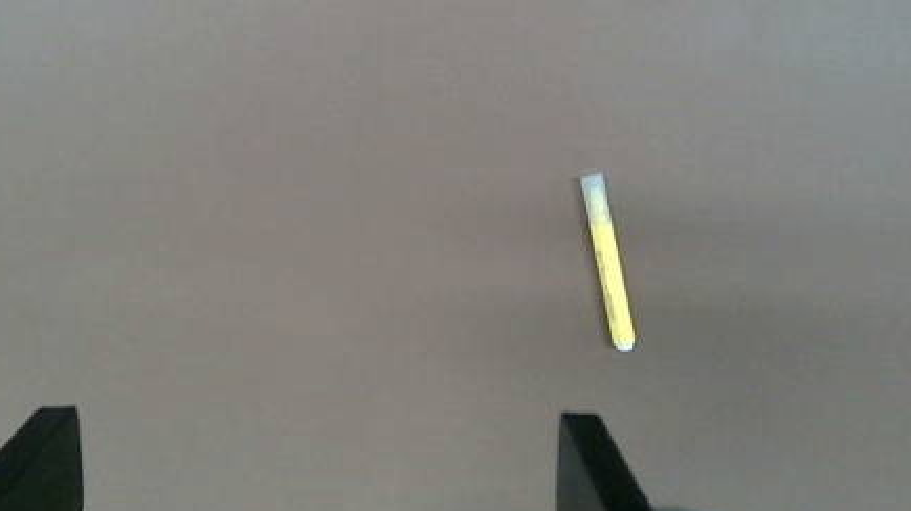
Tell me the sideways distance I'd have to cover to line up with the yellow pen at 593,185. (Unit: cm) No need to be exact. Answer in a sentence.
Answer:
Lining my fingers up with the yellow pen at 593,185 takes a sideways move of 16 cm to the right.
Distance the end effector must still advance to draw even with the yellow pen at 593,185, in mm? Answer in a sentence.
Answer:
Looking down the gripper's axis, the fingertips are behind the yellow pen at 593,185 by 406 mm.
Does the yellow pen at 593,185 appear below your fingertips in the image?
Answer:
No.
